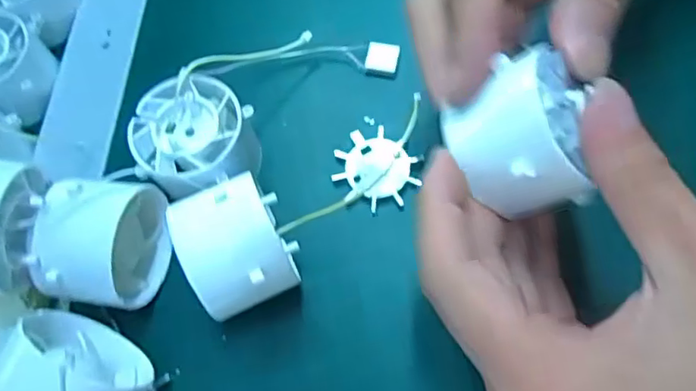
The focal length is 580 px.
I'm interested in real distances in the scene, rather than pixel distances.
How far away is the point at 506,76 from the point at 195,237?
12.7 cm

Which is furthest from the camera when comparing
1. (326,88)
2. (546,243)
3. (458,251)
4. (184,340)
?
(326,88)

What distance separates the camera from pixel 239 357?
0.24 m

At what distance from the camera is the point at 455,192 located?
183 millimetres

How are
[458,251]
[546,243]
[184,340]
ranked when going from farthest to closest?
[184,340] > [546,243] > [458,251]

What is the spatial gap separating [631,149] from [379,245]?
0.389 feet

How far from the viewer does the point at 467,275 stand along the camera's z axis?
0.17m

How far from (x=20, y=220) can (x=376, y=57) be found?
17.2cm

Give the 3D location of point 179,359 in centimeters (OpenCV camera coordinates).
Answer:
(-7.1, 6.9, 24.1)

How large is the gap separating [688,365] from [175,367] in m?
0.19

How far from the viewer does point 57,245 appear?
219 mm

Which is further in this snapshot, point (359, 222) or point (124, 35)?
point (124, 35)

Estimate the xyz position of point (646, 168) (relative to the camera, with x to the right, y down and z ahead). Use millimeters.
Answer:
(84, -8, 162)

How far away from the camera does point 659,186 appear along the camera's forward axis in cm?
16.0

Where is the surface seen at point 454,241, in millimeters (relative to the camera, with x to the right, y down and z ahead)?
(32, 14, 173)

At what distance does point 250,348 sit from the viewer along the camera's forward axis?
244 mm

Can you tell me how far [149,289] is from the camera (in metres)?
0.25

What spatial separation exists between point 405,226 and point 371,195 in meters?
0.02

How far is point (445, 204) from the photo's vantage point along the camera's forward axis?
180 mm

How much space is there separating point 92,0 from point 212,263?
0.20 meters

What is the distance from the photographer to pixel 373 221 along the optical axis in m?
0.26

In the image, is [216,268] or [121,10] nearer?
[216,268]

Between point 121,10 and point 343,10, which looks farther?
point 343,10
